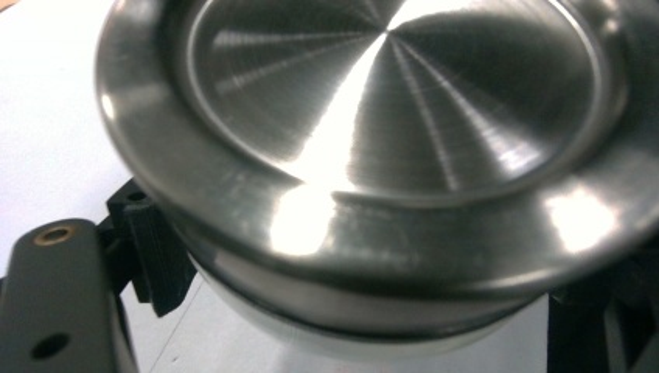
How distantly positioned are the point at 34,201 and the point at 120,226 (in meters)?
0.197

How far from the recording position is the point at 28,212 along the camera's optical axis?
212 mm

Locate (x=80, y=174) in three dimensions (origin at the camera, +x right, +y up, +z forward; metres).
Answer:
(-0.170, 0.008, 0.228)

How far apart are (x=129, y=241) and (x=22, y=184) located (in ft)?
0.694

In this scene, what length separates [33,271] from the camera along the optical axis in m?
0.062

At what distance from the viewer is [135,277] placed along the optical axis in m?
0.082

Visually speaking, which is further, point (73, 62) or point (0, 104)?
point (73, 62)

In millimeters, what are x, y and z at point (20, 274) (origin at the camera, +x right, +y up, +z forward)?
(-56, -16, 61)

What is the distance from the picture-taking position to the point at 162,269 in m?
0.082

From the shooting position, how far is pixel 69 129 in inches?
9.68

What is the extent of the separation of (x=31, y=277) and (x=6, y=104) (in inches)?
11.03

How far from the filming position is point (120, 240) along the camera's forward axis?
0.078 metres

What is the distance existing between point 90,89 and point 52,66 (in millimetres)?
46

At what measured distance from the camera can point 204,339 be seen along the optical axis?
185 millimetres

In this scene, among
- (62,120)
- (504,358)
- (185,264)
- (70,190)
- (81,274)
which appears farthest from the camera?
(62,120)

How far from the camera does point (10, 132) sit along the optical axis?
0.240m

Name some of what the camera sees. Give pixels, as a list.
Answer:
- lid (389, 117)

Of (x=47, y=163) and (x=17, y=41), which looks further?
(x=17, y=41)
